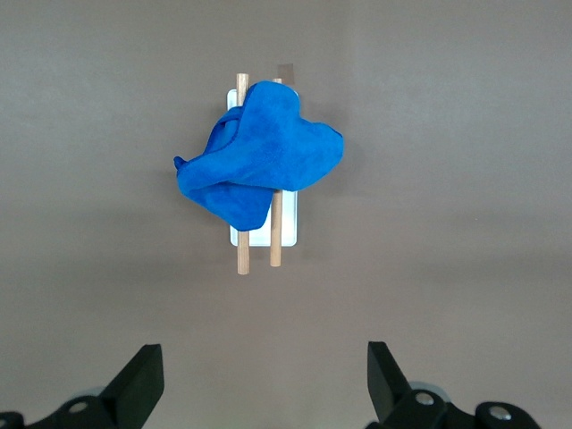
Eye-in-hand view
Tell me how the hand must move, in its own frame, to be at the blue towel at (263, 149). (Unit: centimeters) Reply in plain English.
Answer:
1.6 centimetres left, 11.6 centimetres up and 20.5 centimetres forward from the fingertips.
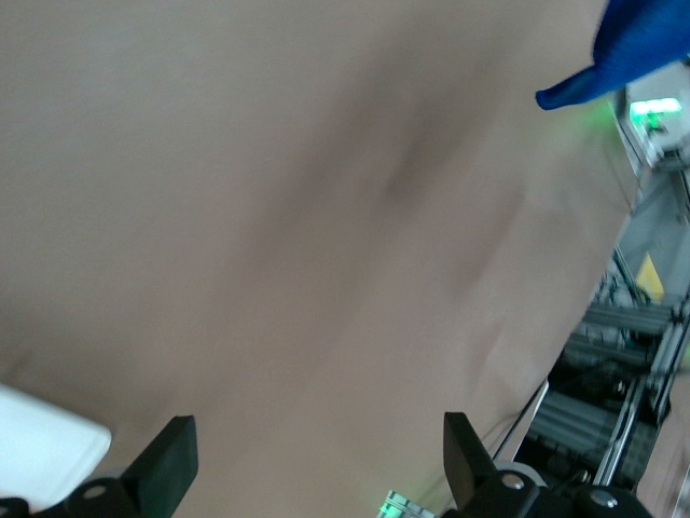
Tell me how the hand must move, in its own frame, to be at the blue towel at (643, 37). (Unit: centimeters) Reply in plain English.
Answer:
21.9 centimetres right, 21.0 centimetres up and 14.9 centimetres forward from the fingertips.
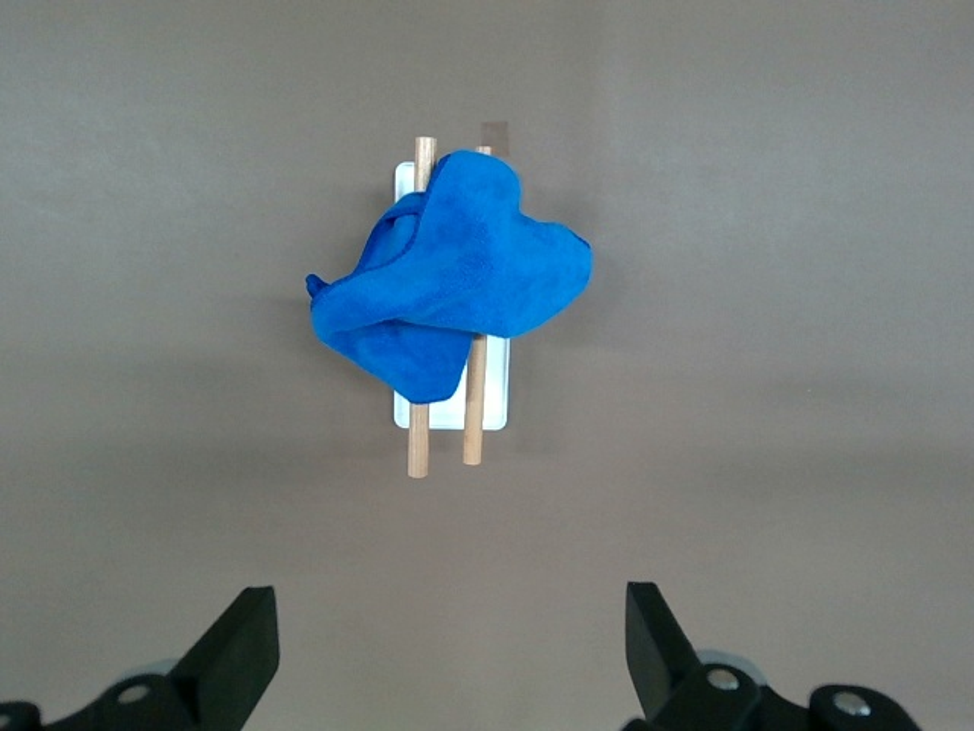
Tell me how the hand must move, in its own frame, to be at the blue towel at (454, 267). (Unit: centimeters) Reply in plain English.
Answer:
1.3 centimetres left, 10.8 centimetres up and 20.5 centimetres forward from the fingertips.
